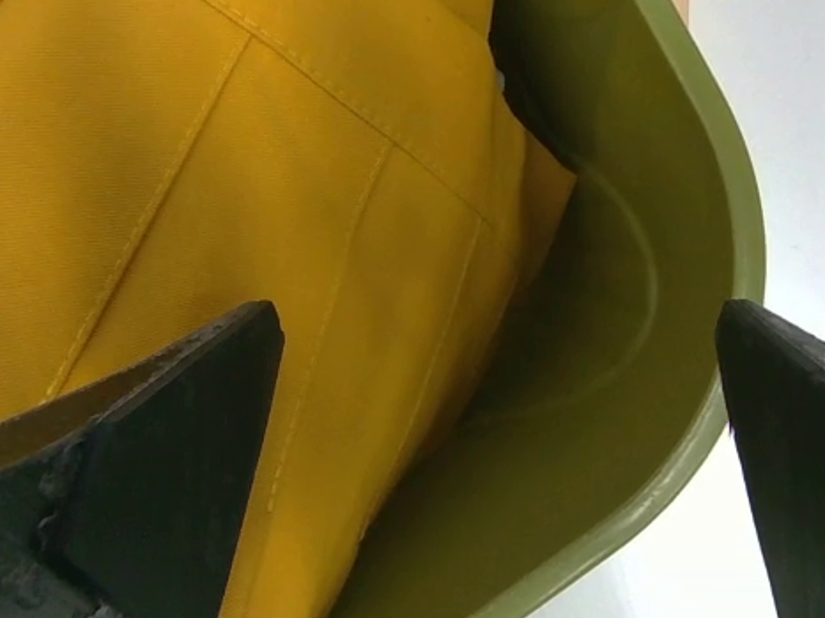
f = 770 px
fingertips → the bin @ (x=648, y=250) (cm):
8.4
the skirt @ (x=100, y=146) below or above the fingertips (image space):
above
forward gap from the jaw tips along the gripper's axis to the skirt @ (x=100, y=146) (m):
0.025
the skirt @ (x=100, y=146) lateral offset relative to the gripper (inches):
left: 3.0
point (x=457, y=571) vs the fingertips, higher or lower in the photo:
lower
